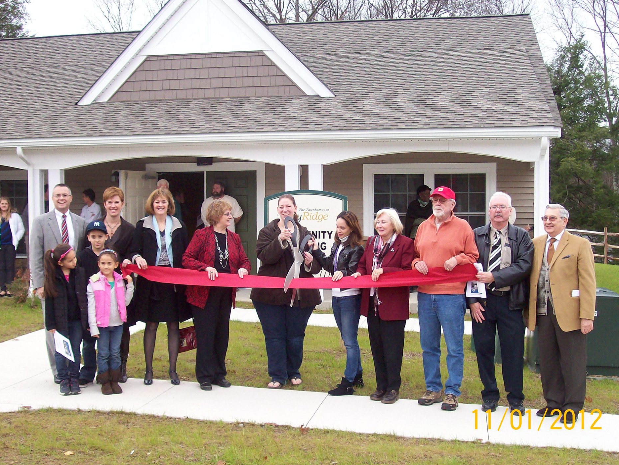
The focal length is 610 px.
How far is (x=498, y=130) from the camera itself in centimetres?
928

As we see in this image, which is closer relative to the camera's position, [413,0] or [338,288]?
[338,288]

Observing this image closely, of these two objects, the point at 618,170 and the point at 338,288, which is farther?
the point at 618,170

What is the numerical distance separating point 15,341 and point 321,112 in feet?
19.0

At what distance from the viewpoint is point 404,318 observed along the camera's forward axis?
5.36 metres

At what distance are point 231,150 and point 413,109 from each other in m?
3.09

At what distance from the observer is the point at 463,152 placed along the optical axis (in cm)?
976

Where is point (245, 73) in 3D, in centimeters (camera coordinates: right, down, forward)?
(-117, -291, 1113)

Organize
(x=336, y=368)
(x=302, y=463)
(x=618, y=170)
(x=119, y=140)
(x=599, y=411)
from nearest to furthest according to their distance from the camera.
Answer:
(x=302, y=463), (x=599, y=411), (x=336, y=368), (x=119, y=140), (x=618, y=170)

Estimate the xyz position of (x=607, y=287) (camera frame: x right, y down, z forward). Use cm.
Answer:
(632, 117, 1309)

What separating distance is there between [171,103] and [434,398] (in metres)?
7.80

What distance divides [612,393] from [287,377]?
3083 millimetres

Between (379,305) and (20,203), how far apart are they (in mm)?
10350

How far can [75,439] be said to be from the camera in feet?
15.0

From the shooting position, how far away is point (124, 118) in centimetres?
1070

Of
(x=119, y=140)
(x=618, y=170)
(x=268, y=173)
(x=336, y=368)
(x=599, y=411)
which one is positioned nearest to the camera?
(x=599, y=411)

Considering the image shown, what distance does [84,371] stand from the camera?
5962mm

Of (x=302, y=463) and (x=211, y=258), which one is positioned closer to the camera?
(x=302, y=463)

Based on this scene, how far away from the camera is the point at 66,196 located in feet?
19.2

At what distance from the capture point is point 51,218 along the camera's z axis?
5867mm

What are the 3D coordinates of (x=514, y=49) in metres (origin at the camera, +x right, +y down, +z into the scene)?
(4.17, -3.72, 12.51)

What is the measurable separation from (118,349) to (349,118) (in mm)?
5678

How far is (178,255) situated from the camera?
5.98m
